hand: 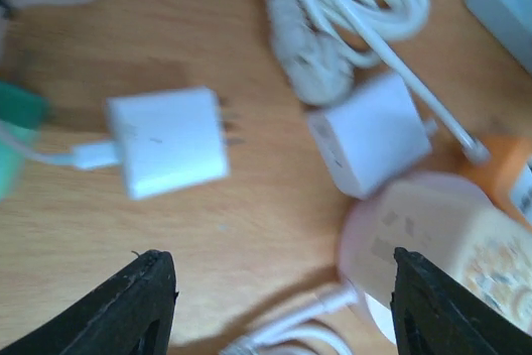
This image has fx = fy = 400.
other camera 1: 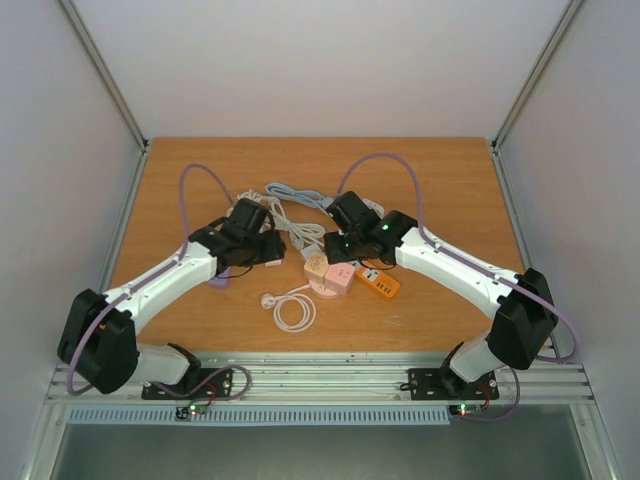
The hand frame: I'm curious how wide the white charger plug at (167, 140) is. 4.2 centimetres
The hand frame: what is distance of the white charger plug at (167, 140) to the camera 16.2 centimetres
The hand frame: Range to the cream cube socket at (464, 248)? 14.6 centimetres
